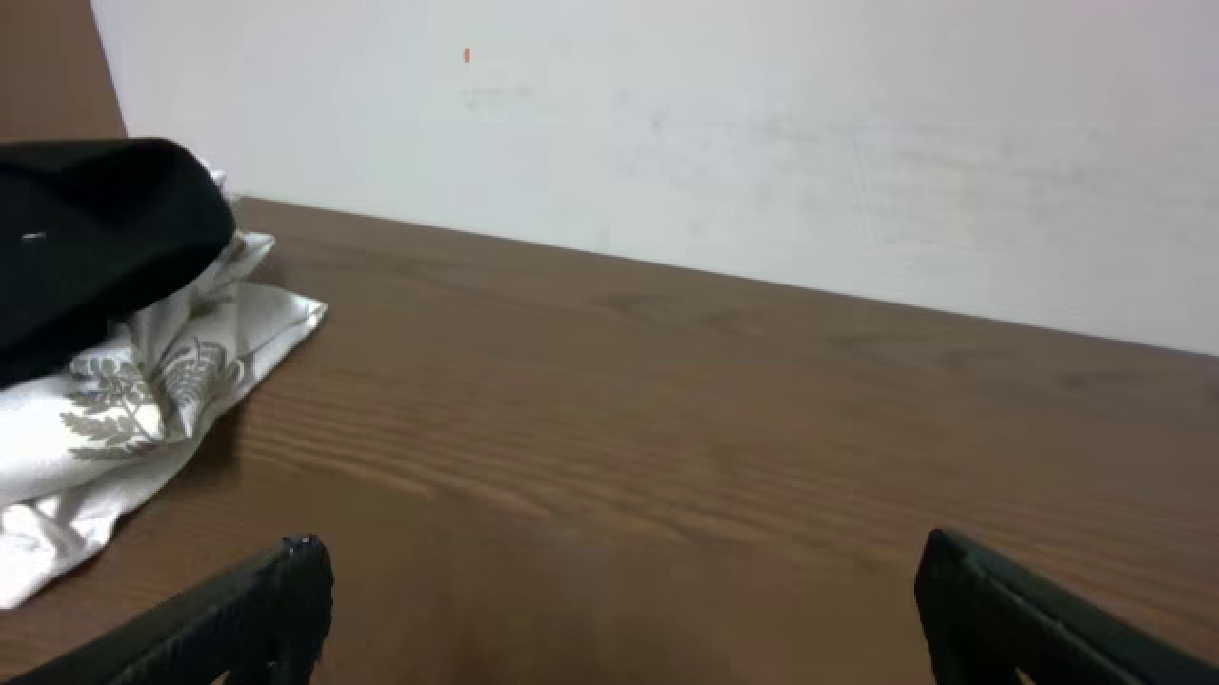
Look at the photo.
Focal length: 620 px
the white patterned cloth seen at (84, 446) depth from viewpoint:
0.239 metres
